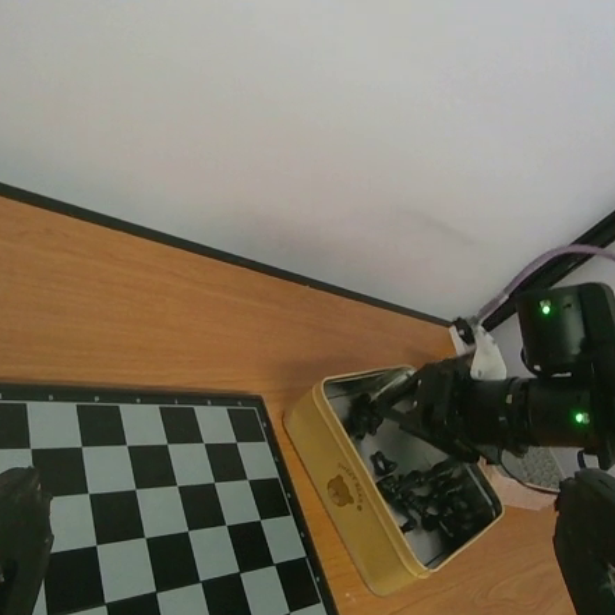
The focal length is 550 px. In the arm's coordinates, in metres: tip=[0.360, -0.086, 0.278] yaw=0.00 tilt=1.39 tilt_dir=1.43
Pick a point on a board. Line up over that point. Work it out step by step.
Board: pixel (183, 541)
Where the gripper would land: below the picture
Gap right in the picture ≈ 0.091 m
Gap up in the picture ≈ 0.131 m
Picture right, in the arm's axes = (cos(yaw), sin(yaw)) = (cos(0.00), sin(0.00)) = (1.000, 0.000)
Picture up, in the arm's axes = (-sin(yaw), cos(yaw)) = (0.000, 1.000)
Move = gap right * picture right + gap up * picture up = 0.091 * (1.000, 0.000) + 0.131 * (0.000, 1.000) = (0.091, 0.131) m
Target = tip + move = (0.360, -0.086) + (0.091, 0.131) = (0.451, 0.045) m
Length of the move = sqrt(0.091^2 + 0.131^2) = 0.160 m
Lined up before the move (within 0.02 m)? 0.160 >= 0.02, so no
